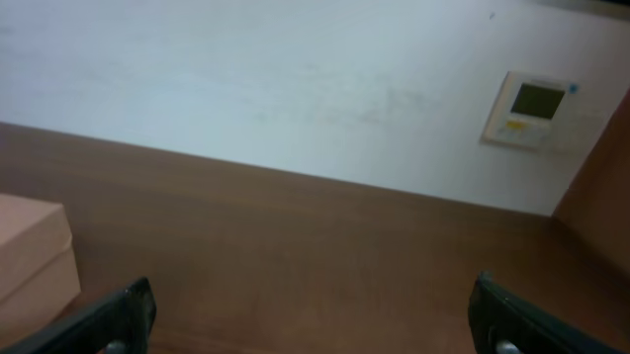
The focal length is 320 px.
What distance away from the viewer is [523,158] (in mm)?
624

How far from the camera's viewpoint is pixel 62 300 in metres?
0.282

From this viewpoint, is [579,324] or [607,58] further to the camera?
[607,58]

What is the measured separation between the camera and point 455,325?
13.99 inches

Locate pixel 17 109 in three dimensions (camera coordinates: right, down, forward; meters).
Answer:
(-0.560, -0.127, 0.594)

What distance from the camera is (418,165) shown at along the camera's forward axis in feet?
2.075

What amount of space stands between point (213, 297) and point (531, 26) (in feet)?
2.050

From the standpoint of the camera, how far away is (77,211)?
1.347 feet

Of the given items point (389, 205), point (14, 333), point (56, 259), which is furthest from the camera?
point (389, 205)

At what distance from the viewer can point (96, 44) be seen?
0.545 metres

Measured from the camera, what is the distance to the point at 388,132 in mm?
605

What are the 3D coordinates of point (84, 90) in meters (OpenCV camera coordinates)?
(-0.421, -0.158, 0.578)

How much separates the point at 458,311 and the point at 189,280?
309 millimetres

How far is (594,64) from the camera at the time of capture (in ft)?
1.801

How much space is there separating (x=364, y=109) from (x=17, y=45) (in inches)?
24.22

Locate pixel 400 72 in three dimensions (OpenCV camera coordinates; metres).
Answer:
(0.148, -0.182, 0.560)

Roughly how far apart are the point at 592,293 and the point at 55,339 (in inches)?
24.25

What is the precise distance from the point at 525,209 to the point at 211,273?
64.0 centimetres

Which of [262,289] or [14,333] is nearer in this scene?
[14,333]

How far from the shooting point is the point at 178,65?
22.01 inches

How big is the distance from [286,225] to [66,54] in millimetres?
493

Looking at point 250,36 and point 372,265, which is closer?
point 372,265

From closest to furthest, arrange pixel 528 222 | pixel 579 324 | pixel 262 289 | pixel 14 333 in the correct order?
1. pixel 14 333
2. pixel 262 289
3. pixel 579 324
4. pixel 528 222
